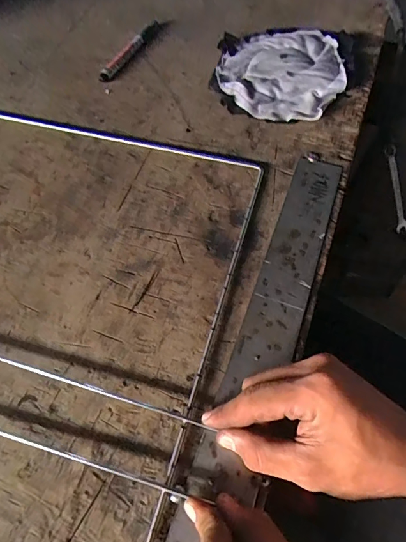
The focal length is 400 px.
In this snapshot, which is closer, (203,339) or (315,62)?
(203,339)

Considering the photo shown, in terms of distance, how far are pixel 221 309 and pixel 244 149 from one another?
0.192 meters

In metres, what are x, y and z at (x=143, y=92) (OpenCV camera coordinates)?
(-0.071, -0.214, 0.477)

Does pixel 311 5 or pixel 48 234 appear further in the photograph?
pixel 311 5

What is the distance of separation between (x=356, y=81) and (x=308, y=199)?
0.195m

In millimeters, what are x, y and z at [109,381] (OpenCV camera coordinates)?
(-71, 83, 302)

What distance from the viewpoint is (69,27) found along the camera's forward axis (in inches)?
21.55

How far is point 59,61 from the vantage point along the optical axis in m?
0.510

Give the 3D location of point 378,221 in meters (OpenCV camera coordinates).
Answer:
(0.294, -0.083, 0.665)

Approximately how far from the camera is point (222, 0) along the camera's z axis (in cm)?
57.2

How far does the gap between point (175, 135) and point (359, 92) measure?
0.228 m

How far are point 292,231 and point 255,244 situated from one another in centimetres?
3.8

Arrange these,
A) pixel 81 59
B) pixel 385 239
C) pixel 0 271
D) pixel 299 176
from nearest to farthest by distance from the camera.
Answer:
pixel 0 271
pixel 299 176
pixel 81 59
pixel 385 239

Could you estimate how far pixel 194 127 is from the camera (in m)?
0.444

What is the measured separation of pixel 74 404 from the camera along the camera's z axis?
0.293 meters

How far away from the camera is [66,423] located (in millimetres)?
286

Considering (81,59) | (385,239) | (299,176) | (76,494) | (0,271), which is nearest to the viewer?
(76,494)

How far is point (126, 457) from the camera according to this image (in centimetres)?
27.4

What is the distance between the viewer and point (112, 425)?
0.285 metres

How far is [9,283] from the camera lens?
34.5 centimetres

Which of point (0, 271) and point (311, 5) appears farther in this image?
point (311, 5)

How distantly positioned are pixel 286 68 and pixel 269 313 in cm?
30.6
